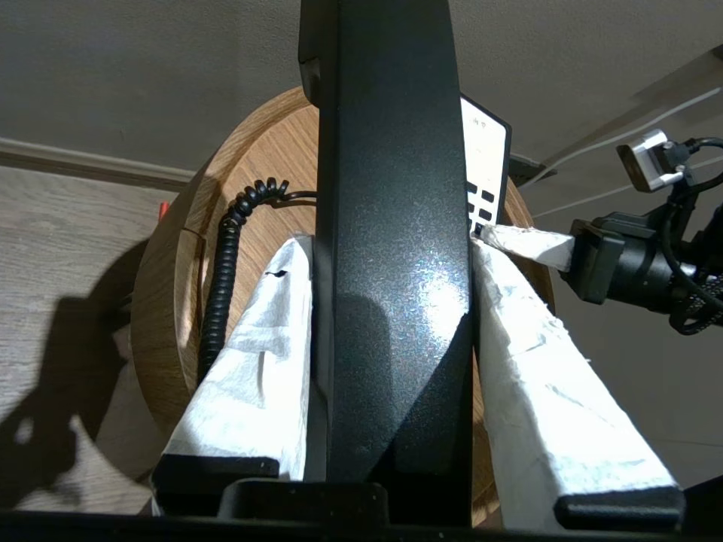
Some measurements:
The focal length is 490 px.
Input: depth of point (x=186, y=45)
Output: Estimated at 503mm.
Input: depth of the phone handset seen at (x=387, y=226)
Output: Estimated at 102mm.
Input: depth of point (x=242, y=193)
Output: Estimated at 356mm.
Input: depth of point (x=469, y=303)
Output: Estimated at 100mm.
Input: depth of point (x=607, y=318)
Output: Estimated at 1066mm.
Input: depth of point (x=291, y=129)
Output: Estimated at 394mm.
